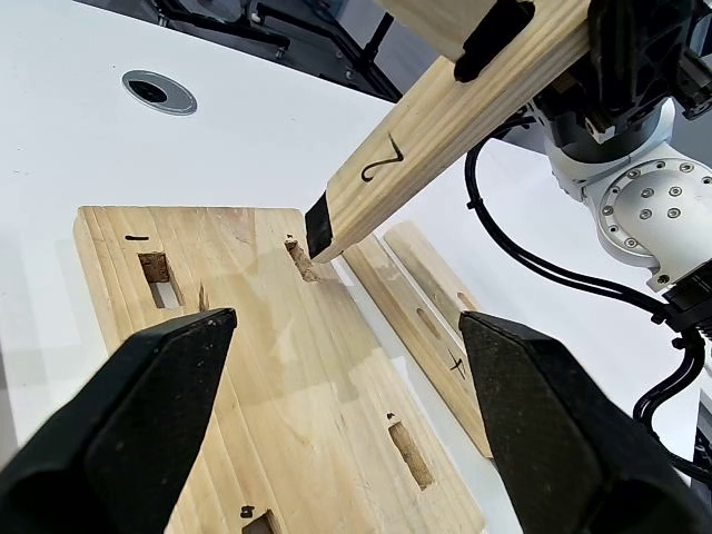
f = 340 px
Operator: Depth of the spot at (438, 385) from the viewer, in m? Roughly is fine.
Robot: 0.26m
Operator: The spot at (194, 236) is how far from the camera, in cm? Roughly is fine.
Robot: 20cm
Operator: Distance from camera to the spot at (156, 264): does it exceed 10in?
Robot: No
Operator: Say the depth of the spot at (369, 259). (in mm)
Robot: 281mm
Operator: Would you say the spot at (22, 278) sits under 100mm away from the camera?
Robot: No
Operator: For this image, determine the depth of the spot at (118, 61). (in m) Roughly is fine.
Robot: 0.29m
